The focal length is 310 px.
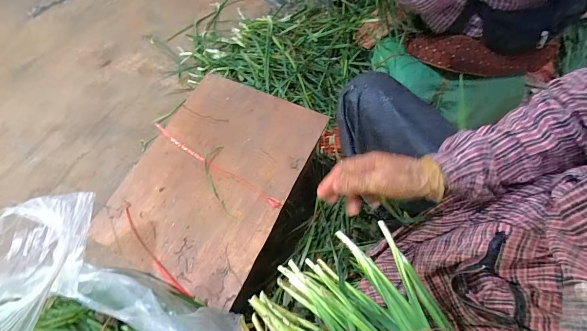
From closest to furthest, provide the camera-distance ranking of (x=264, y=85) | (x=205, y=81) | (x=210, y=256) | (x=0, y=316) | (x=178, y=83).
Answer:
(x=0, y=316)
(x=210, y=256)
(x=205, y=81)
(x=264, y=85)
(x=178, y=83)

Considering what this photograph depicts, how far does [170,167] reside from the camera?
25.66 inches

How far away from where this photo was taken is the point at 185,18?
57.69 inches

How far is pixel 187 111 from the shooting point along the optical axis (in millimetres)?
711

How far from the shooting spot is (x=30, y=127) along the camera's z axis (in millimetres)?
1068

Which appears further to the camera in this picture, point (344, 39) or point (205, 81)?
point (344, 39)

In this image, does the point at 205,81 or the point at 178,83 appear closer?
the point at 205,81

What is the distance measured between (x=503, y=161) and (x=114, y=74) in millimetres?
1196

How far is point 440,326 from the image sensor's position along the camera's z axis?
1.142 feet

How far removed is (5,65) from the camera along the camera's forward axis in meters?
1.154

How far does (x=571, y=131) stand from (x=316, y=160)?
582 mm

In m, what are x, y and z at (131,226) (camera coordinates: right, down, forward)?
(-0.312, 0.117, 0.597)

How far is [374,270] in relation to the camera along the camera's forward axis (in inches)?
15.49

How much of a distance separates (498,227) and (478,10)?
602mm

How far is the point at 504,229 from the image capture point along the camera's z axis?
0.386 metres

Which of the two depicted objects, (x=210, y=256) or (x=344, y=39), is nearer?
(x=210, y=256)

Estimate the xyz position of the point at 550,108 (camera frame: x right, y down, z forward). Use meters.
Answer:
(0.309, -0.069, 0.373)

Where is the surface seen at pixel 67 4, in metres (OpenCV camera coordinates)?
(-0.953, -0.676, 1.304)

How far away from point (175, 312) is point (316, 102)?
706 millimetres

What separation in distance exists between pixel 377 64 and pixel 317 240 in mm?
568

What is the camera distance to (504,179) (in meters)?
0.393

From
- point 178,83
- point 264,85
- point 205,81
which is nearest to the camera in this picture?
point 205,81

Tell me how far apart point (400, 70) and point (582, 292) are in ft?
2.368
